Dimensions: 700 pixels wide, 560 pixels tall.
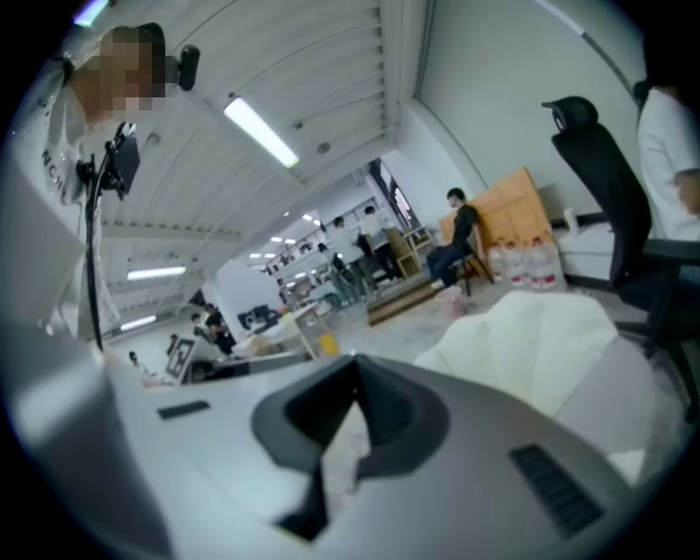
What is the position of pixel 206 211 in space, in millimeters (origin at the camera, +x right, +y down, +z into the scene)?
(-2285, -1020, 1924)

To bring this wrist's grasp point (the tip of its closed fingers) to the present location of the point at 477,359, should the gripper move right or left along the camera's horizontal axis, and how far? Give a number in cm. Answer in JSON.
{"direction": "right", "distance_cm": 45.1}

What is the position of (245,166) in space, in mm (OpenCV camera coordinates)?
(-1419, -1458, 1677)

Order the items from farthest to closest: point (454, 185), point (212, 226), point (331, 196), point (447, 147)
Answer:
point (331, 196)
point (212, 226)
point (454, 185)
point (447, 147)

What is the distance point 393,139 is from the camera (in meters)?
2.32

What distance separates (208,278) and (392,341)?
4491mm

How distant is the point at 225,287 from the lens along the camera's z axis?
361.5 centimetres

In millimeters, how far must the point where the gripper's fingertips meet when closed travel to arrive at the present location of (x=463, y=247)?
1861

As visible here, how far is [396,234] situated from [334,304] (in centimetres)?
211.9

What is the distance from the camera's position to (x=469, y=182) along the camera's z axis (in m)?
1.41

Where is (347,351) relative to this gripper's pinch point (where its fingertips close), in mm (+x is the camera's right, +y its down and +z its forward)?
(-65, 868, 1798)

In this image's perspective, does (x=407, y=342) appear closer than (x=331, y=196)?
Yes

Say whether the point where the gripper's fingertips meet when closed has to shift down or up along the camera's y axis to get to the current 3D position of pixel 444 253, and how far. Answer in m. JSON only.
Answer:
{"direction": "up", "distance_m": 0.334}

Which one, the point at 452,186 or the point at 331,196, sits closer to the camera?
the point at 452,186

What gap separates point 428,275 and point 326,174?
2527mm

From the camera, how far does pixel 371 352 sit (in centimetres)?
162.7

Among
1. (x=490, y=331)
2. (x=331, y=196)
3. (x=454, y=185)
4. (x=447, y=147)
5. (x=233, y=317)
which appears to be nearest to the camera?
(x=490, y=331)

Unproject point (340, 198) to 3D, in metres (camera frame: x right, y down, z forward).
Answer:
(-0.377, -2.397, 4.670)

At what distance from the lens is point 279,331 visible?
1.78 metres

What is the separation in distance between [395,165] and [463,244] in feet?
8.46

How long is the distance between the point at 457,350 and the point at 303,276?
159.88 inches

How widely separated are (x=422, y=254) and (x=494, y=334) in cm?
319.3

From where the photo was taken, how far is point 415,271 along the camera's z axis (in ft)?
9.91

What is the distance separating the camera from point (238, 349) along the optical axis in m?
1.90

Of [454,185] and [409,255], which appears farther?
[409,255]

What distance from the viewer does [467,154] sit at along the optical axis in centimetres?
132.5

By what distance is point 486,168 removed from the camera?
1.21 meters
